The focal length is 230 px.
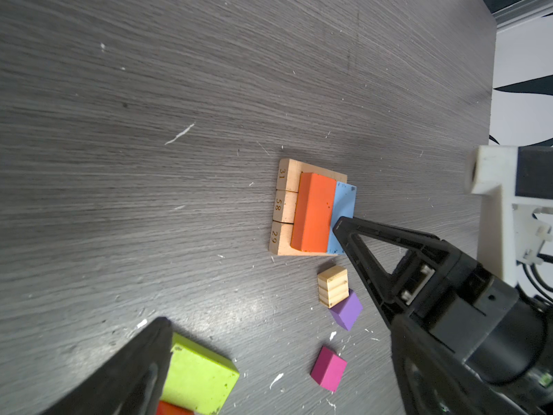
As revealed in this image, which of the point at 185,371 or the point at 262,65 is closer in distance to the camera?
the point at 185,371

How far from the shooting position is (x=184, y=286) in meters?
0.162

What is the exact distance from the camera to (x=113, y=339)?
0.141 m

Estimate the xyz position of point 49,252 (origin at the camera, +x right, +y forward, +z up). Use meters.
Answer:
(-0.118, 0.121, -0.022)

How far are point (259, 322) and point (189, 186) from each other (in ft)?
0.400

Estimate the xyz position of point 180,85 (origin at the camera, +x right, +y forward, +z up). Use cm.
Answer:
(-6.3, 15.0, 7.6)

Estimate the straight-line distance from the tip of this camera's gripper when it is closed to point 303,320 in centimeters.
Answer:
14.9

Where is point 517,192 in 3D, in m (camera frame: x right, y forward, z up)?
(0.148, 0.141, 0.009)

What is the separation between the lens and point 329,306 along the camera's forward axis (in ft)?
0.760

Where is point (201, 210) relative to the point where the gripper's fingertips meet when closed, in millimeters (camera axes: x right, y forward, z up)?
(-53, 69, 46)

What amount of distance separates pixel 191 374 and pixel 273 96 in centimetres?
20.0

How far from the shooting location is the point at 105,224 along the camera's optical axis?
13.4 centimetres

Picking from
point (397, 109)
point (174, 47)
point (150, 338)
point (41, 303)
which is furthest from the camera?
point (397, 109)

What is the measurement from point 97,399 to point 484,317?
0.561 feet

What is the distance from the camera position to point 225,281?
0.180 metres

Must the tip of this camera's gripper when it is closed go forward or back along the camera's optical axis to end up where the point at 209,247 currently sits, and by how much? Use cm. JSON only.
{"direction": "forward", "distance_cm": 7.5}

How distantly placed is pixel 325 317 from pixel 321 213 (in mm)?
120

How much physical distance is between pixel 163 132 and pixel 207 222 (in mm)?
63

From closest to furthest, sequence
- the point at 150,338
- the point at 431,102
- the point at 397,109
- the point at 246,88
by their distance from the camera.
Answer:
the point at 150,338, the point at 246,88, the point at 397,109, the point at 431,102

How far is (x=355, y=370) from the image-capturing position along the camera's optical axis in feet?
0.945

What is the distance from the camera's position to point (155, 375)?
8.8 centimetres

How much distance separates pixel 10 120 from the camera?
10.9cm

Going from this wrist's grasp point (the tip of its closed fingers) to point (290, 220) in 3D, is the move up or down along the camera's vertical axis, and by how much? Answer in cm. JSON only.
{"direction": "up", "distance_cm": 3.8}

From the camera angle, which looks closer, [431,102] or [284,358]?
[284,358]

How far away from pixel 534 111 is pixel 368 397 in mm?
684

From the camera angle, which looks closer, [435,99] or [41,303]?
[41,303]

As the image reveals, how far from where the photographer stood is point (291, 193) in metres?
0.193
